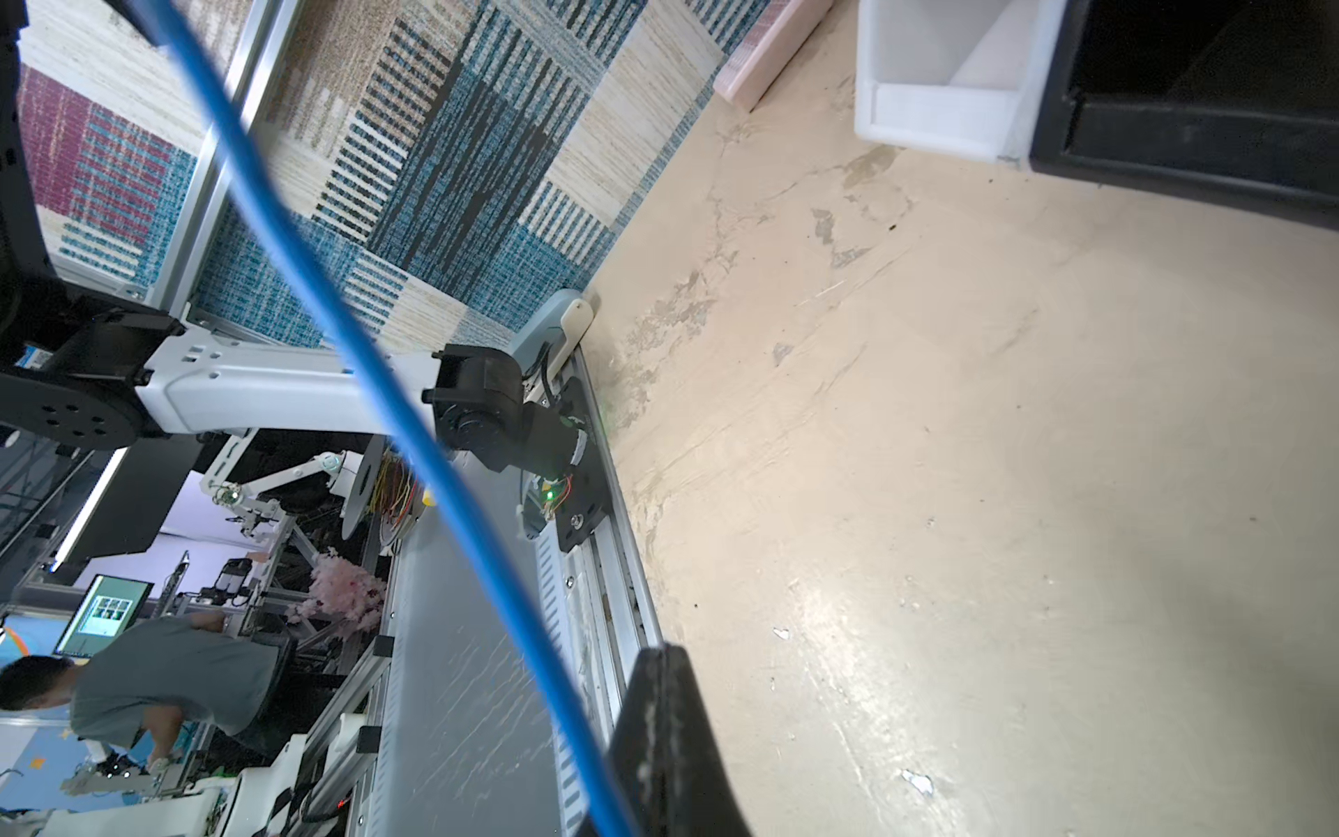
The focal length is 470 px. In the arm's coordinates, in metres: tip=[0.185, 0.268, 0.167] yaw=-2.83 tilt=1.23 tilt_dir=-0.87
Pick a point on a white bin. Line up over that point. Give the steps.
White bin: at (950, 59)
Where the gripper would land: (955, 714)
Offset right in the image ≈ 0.111 m
Offset up in the image ≈ 0.321 m
Image right, in the arm's axes = (cos(yaw), sin(yaw)) = (cos(-2.83), sin(-2.83)) = (-0.952, -0.307)
Image up, in the arm's axes = (-sin(yaw), cos(yaw)) = (0.307, -0.952)
Move = offset right * image right + offset up * image up = 0.111 * (-0.952, -0.307) + 0.321 * (0.307, -0.952) = (-0.007, -0.340) m
Goal = tip + move = (0.185, 0.268) + (-0.007, -0.340) = (0.178, -0.072) m
Distance to move = sqrt((-0.007)^2 + (-0.340)^2) = 0.340 m
Lined up before moving (within 0.02 m)? 0.340 >= 0.02, so no
